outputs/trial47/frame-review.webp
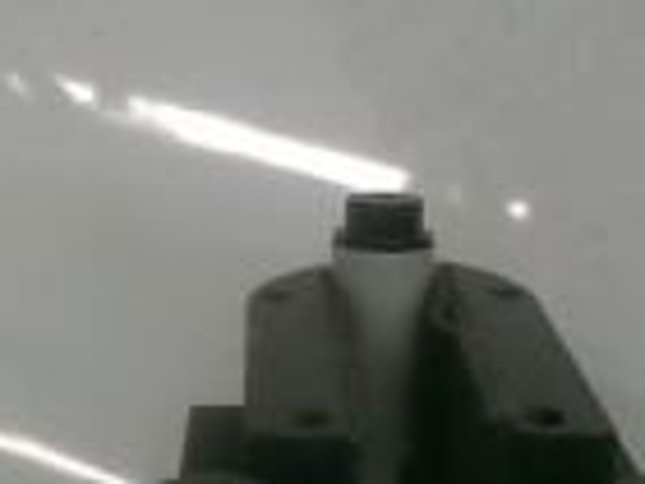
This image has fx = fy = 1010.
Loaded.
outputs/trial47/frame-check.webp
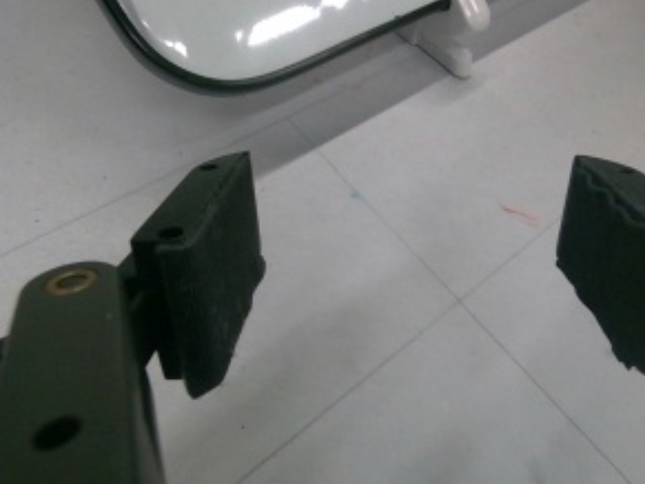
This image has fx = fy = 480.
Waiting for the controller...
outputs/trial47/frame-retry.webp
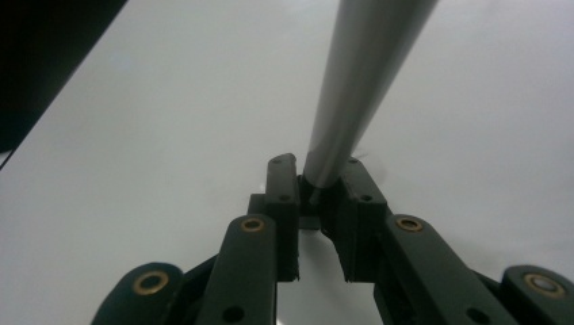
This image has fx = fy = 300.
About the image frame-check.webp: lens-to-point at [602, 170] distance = 0.090 m.
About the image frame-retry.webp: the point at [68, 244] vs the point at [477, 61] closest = The point at [477, 61].
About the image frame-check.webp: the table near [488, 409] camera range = 0.131 m.
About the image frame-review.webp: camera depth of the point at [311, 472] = 0.076 m.
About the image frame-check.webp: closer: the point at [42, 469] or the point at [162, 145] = The point at [42, 469].
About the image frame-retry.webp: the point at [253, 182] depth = 0.138 m.
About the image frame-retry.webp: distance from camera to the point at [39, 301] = 0.160 m.
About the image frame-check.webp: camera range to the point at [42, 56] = 0.198 m.
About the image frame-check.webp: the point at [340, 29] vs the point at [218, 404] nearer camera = The point at [218, 404].
